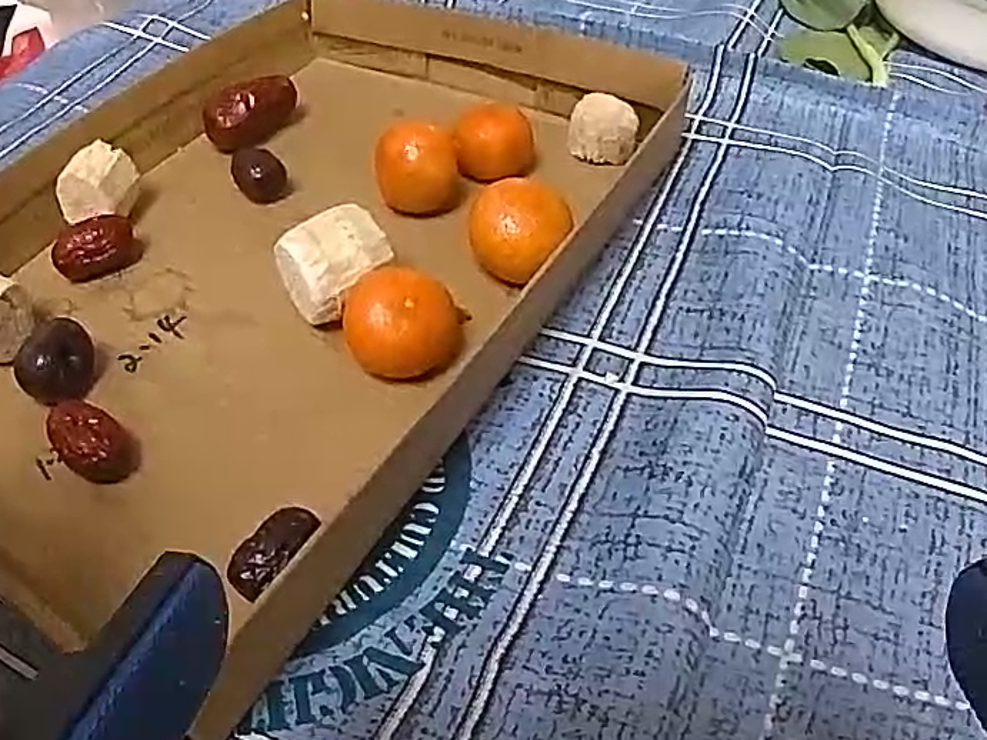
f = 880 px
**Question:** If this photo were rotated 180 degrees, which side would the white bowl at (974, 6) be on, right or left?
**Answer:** left

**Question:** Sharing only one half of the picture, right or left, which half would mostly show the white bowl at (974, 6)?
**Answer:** right

